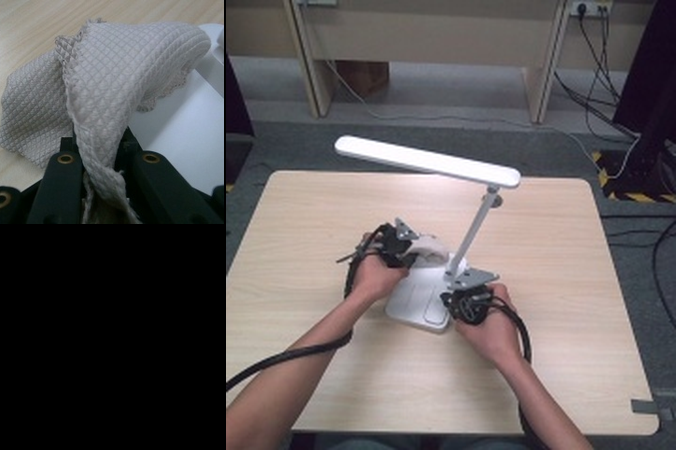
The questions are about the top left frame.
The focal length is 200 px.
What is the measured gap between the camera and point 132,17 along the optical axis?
0.178 metres

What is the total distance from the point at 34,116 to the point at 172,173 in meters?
0.066

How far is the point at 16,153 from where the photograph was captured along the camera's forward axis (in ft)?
0.410

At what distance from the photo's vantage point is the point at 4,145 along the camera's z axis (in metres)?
0.109

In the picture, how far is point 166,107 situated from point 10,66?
0.414 feet

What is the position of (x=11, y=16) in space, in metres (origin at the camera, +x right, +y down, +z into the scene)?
(-0.097, -0.093, 0.183)

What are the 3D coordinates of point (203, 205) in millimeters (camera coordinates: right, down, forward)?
(23, 24, 56)

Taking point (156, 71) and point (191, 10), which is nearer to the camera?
point (156, 71)

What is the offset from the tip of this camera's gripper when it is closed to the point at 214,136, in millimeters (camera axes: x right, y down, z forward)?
(64, 6, 7)

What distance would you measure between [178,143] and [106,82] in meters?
0.048

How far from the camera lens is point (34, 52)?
0.534 feet

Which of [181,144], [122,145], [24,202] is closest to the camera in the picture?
[24,202]

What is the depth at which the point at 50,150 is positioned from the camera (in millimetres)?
101

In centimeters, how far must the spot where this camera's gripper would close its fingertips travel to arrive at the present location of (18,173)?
5.9

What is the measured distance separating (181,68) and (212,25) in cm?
8.9

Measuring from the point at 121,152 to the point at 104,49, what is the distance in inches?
1.67

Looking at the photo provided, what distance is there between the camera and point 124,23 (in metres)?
0.175

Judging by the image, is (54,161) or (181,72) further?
(181,72)

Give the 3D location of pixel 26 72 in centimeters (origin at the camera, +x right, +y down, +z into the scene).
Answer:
(-4.0, -1.9, 9.0)

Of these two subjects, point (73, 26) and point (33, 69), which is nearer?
point (33, 69)

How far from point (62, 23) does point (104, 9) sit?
0.041 m

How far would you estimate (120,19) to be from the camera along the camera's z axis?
177mm

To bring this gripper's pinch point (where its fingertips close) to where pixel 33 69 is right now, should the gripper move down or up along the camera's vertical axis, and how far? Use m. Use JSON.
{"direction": "up", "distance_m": 0.027}

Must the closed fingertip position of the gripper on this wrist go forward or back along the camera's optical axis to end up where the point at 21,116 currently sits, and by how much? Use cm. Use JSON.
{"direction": "back", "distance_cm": 1.9}

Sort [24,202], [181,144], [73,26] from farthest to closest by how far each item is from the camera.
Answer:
1. [73,26]
2. [181,144]
3. [24,202]

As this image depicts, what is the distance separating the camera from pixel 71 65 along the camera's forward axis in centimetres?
8.4

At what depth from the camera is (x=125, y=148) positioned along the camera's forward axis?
8.0 cm
